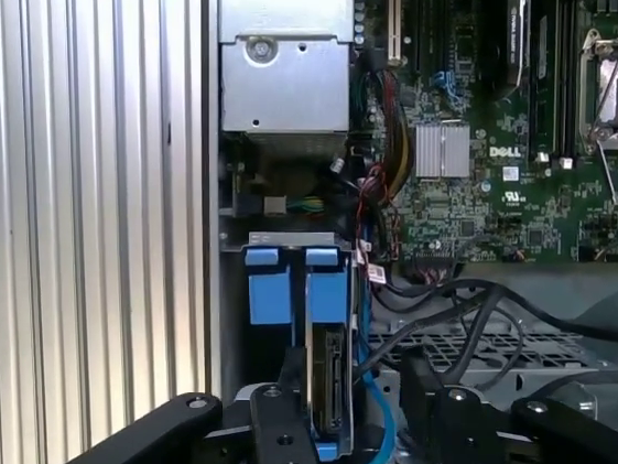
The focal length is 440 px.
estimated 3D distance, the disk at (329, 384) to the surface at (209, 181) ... 125 mm.
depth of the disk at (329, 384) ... 238 mm.
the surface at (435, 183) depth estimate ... 360 mm.
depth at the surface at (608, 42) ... 350 mm.
